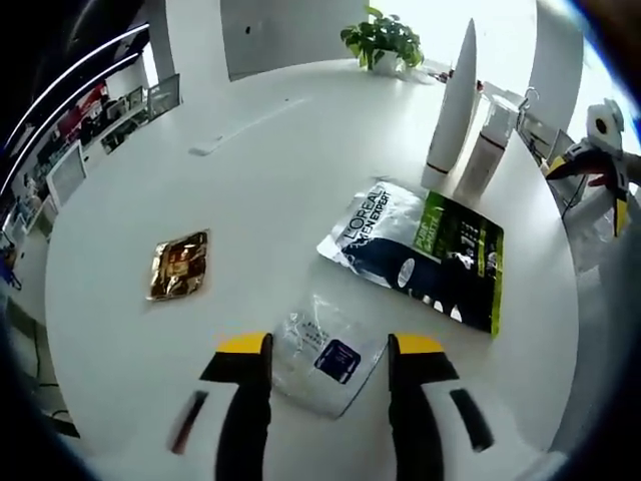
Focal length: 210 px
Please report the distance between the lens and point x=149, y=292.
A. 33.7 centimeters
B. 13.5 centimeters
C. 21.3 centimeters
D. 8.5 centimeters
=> B. 13.5 centimeters
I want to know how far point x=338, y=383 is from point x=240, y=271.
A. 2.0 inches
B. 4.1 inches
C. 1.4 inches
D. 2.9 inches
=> B. 4.1 inches
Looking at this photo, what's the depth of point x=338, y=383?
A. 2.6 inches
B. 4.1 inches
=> B. 4.1 inches
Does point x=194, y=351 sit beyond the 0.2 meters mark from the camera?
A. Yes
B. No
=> B. No
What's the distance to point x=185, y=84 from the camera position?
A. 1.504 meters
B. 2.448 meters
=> A. 1.504 meters
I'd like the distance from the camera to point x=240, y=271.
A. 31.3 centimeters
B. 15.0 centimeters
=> B. 15.0 centimeters
